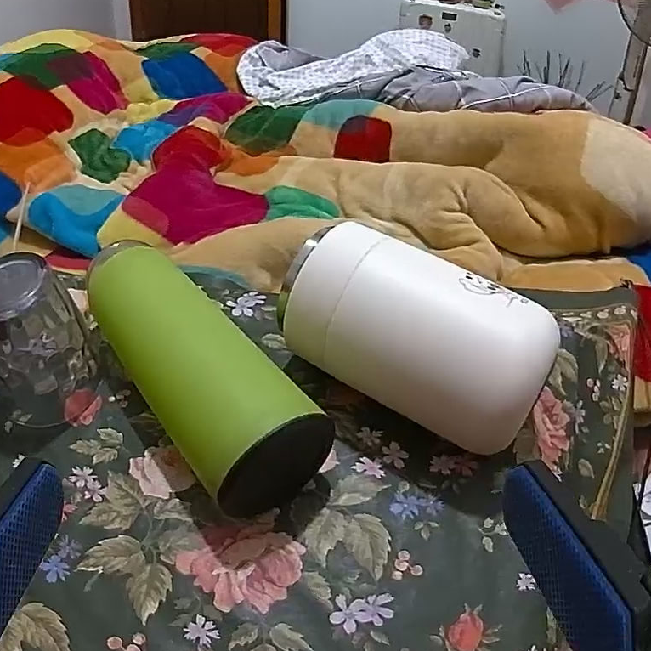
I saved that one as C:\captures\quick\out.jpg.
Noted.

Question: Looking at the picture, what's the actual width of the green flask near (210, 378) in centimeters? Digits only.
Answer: 6.1

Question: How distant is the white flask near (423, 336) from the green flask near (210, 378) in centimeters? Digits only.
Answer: 9.9

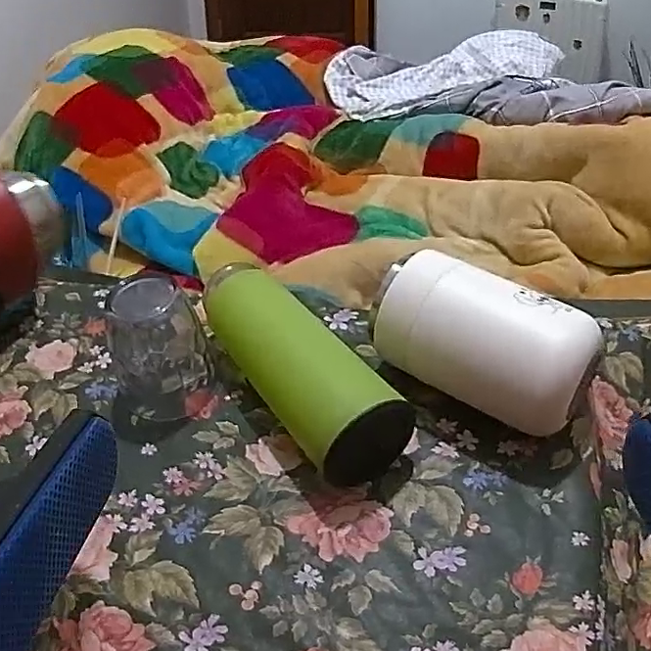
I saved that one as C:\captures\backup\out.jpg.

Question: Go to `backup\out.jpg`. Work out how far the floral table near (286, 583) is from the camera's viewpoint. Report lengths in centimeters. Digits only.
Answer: 29.5

